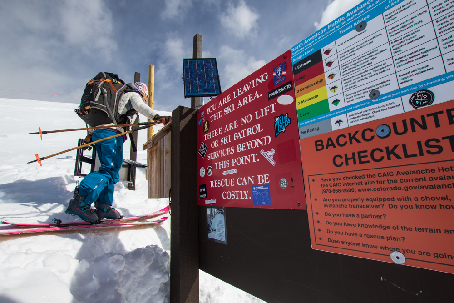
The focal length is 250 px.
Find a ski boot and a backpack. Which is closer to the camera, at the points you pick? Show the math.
Ski boot: at (81, 208), depth ~ 214.3 cm
Backpack: at (103, 100), depth ~ 240.1 cm
Depths: 214.3 < 240.1
Closer to the camera: ski boot
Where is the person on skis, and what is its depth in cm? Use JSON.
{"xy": [110, 160], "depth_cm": 232.9}
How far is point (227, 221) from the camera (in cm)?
151.6
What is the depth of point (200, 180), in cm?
173.5
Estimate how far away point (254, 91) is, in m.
1.454
